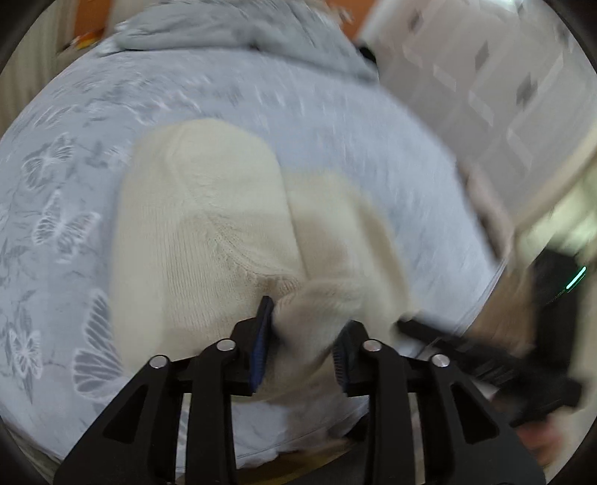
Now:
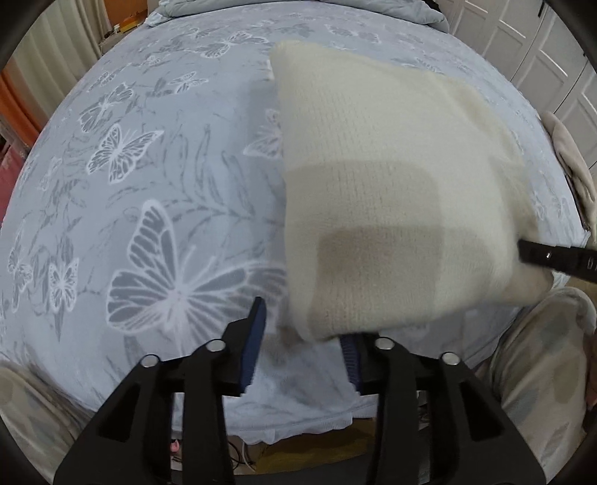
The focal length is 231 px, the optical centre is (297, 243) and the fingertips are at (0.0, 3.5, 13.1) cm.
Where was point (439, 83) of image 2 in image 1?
[333, 179]
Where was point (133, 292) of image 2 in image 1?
[95, 368]
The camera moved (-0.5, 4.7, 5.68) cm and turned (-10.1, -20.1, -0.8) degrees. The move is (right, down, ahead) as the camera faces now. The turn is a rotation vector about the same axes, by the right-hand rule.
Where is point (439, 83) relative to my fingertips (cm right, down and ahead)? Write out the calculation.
Same point in image 1: (333, 179)
Lens distortion: too large to triangulate
Depth ≈ 16.9 cm
Right of the camera ≈ 15.4 cm
Down from the camera ≈ -17.4 cm
From the fingertips = (right, down, depth) − fingertips = (15.4, -17.4, 16.9) − (0.0, 3.5, 13.1) = (15.4, -20.9, 3.8) cm
Between the fingers? no
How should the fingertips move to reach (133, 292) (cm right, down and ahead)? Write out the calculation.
Same point in image 1: (95, 368)
Lens distortion: too large to triangulate
Depth ≈ 14.2 cm
Right of the camera ≈ -12.7 cm
Down from the camera ≈ 3.8 cm
From the fingertips = (right, down, depth) − fingertips = (-12.7, 3.8, 14.2) − (0.0, 3.5, 13.1) = (-12.7, 0.3, 1.1) cm
Between the fingers? no
